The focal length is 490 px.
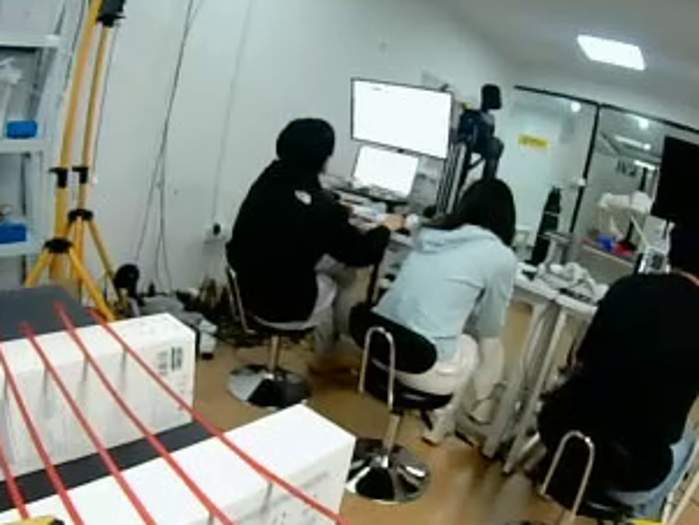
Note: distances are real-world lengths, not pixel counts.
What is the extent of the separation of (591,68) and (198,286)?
471.4cm

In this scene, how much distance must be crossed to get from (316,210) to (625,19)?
319.5 centimetres

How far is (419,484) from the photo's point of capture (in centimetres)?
160.2

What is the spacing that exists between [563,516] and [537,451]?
0.59m

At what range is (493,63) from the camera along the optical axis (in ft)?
17.36

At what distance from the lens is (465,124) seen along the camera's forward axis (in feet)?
10.47

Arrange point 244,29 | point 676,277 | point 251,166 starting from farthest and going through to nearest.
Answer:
point 251,166 > point 244,29 > point 676,277

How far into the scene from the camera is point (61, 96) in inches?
64.03

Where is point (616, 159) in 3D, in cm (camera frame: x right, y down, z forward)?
(297.4, -122.7, 484.0)

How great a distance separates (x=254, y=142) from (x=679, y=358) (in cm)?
275.5

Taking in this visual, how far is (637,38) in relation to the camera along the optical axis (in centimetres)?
333.8

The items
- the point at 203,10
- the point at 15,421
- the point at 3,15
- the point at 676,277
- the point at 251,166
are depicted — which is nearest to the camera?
the point at 15,421

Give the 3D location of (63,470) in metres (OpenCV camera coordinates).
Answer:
(-0.272, 0.189, 0.376)

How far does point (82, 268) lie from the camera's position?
178.4cm

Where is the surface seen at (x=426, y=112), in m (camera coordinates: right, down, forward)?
(0.388, -0.771, 2.410)

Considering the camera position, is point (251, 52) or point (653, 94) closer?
point (251, 52)

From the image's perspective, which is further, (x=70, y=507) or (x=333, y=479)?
(x=333, y=479)

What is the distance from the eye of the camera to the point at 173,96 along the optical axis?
256.7cm

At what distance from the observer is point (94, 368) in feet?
1.24

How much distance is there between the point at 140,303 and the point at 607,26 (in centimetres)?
404.9

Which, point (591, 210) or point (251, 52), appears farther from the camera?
point (591, 210)

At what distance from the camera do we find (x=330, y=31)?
3.34 m

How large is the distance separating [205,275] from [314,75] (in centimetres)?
160.8
